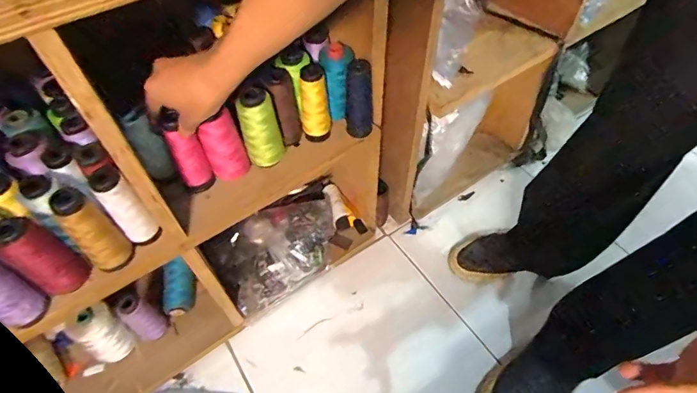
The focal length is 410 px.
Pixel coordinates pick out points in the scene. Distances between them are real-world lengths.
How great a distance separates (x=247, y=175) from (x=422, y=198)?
1.505 ft

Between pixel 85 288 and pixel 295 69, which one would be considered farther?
pixel 295 69

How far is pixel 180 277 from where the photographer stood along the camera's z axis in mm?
771

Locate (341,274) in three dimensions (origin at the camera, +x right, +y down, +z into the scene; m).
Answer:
(-0.015, 0.168, 0.887)

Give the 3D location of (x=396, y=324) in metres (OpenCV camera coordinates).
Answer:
(0.095, 0.254, 0.819)

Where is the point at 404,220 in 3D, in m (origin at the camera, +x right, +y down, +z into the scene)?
(0.131, 0.056, 0.962)

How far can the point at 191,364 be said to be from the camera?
75.5 centimetres

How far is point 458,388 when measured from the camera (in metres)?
0.75

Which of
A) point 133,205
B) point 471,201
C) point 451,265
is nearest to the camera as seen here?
point 133,205

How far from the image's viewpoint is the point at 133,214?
47.5cm

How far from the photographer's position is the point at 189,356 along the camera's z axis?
743 mm

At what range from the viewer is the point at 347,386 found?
2.468 feet

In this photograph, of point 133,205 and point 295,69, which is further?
point 295,69

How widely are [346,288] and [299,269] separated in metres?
0.14

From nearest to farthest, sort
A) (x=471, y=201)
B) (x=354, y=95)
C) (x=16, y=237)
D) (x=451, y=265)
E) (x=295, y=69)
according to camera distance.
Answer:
(x=16, y=237) → (x=295, y=69) → (x=354, y=95) → (x=451, y=265) → (x=471, y=201)

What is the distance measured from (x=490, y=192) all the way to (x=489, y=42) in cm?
38.5

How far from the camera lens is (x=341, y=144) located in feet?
2.06

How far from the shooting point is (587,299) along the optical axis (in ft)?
2.15

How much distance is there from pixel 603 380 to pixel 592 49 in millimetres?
799

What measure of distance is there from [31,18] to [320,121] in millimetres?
356

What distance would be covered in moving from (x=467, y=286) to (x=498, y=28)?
20.35 inches

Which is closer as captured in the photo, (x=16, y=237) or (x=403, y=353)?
(x=16, y=237)

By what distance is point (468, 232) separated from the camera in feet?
3.14
